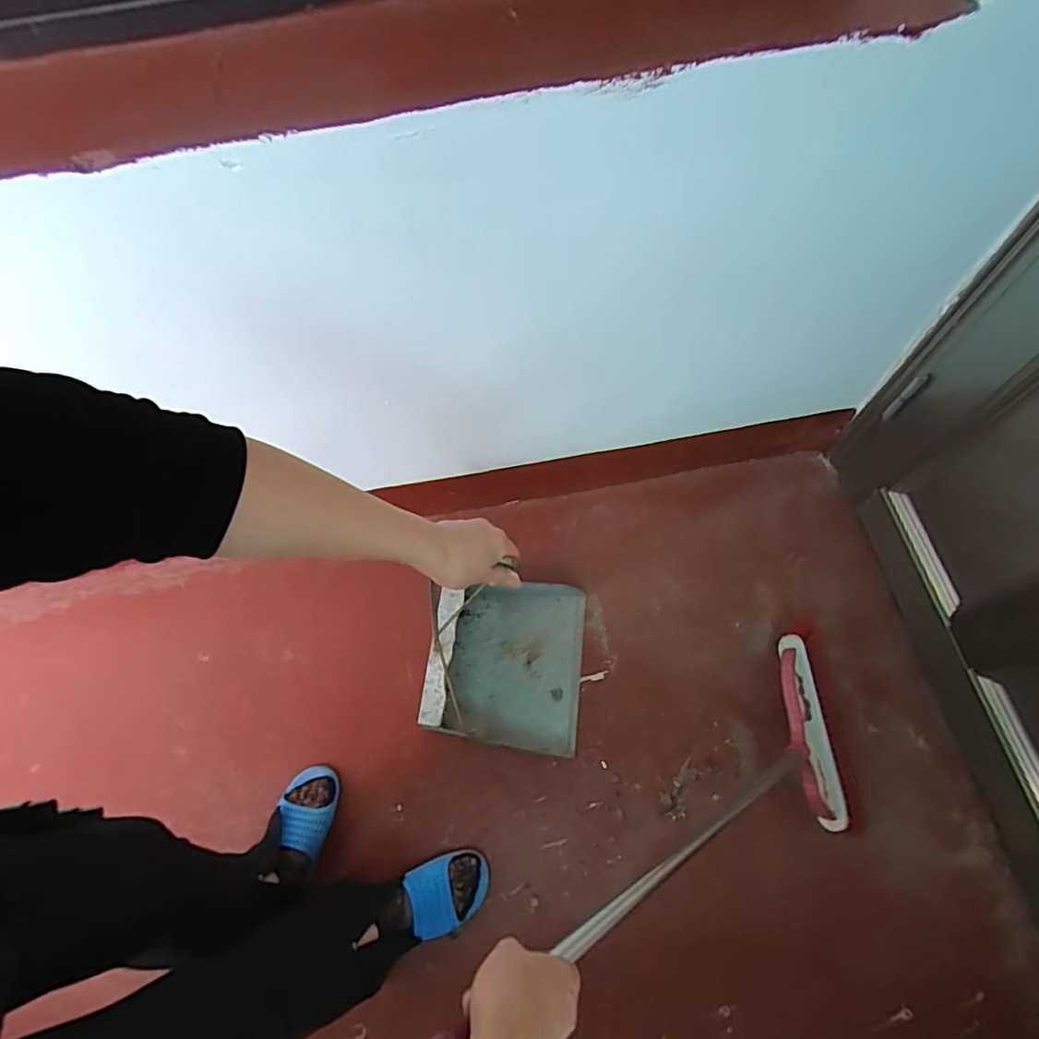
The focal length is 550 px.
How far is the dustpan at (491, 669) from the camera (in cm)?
97.2
